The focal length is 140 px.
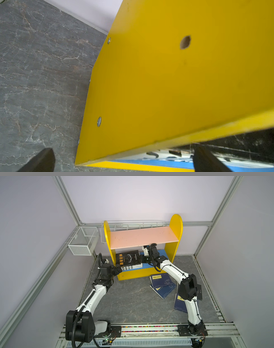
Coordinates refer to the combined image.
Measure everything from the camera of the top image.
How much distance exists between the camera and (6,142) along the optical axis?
0.689 feet

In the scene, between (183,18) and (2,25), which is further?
(2,25)

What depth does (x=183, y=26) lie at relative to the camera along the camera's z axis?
7.0 cm

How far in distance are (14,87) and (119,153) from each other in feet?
0.880

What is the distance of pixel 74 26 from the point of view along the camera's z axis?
38.0 cm

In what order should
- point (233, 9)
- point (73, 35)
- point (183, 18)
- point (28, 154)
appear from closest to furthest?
point (233, 9) < point (183, 18) < point (28, 154) < point (73, 35)

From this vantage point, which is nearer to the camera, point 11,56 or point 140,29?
point 140,29

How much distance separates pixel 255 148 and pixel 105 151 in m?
0.180

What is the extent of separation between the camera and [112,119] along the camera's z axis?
0.128m

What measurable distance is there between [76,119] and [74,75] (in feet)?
0.323

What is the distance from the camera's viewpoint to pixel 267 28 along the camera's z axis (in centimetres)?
4.1

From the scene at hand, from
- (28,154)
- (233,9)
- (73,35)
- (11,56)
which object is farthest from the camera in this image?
(73,35)

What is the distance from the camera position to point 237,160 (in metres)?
0.181

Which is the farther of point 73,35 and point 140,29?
point 73,35

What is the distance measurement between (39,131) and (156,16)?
0.267 meters

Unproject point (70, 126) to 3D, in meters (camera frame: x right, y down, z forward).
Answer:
(-0.134, 0.074, 0.270)

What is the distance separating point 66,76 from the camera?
1.009 ft

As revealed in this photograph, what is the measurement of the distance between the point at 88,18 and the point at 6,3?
0.685ft

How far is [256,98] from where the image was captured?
0.039 m

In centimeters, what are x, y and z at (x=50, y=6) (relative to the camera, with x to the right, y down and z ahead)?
(-25.0, -21.4, 36.3)

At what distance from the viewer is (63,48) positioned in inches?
13.07

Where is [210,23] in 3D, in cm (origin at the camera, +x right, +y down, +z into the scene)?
(2.8, -2.3, 5.7)

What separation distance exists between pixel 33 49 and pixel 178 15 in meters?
0.340
